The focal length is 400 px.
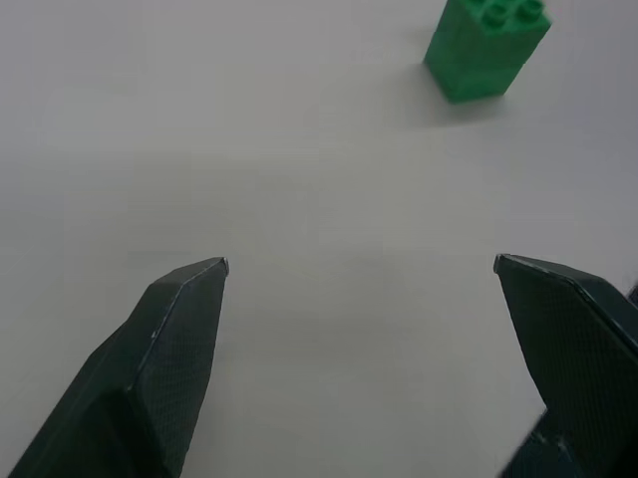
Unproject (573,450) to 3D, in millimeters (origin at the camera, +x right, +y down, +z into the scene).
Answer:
(44, 37, 68)

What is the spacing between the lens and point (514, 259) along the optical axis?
0.298ft

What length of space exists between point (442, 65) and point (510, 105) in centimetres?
3.4

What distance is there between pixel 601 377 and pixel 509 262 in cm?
3.4

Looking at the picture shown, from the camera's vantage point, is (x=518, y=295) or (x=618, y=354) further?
(x=518, y=295)

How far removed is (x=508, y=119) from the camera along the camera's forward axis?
16.1 cm

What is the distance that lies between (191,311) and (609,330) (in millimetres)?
72

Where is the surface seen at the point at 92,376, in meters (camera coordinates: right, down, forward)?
(-0.034, 0.020, 0.058)

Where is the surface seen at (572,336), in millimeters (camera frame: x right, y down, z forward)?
(45, 17, 69)

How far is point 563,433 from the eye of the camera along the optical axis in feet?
0.227

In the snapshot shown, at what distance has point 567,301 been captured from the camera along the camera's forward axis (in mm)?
71

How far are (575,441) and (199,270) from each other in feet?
0.255

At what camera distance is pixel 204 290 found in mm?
83

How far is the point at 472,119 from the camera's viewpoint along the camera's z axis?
0.160 metres

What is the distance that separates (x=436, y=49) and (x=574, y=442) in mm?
157

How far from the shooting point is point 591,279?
0.072 meters

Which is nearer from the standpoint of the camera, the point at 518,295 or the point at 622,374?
the point at 622,374

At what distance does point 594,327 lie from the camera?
65mm

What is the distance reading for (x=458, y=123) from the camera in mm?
159
